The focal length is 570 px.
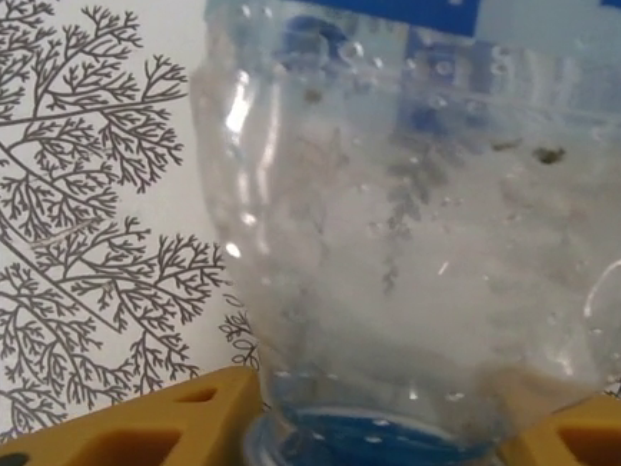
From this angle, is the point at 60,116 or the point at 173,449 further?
the point at 60,116

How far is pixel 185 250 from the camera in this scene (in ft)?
0.330

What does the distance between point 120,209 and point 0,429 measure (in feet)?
0.136

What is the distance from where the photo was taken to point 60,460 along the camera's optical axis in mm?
68

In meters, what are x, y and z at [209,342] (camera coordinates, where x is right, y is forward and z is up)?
(-0.017, 0.101, -0.019)

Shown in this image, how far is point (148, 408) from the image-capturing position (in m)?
0.080

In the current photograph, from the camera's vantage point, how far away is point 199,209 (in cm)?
10.0

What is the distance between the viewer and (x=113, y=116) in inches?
3.91

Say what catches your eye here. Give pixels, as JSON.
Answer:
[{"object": "clear plastic bottle", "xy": [478, 205]}]

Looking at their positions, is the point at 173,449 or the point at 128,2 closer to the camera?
the point at 173,449

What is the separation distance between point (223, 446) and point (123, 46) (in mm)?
68

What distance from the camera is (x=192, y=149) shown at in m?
0.100

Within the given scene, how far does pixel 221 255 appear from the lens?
0.327 ft

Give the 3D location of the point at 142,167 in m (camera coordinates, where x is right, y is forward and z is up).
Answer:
(-0.029, 0.100, 0.011)

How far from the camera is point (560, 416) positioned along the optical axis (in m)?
0.072

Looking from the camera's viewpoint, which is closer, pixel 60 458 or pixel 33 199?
pixel 60 458
